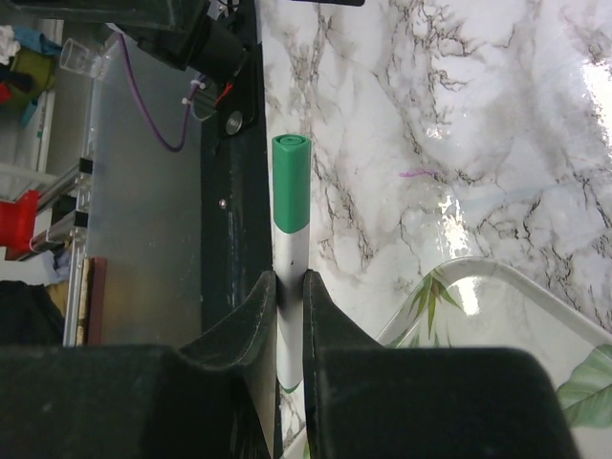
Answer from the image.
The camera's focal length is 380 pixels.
The frosted pen at x=290, y=148 appears at a camera distance of 4.4 inches.
Width-wise, the frosted pen at x=290, y=148 comes in at 0.5 inches.
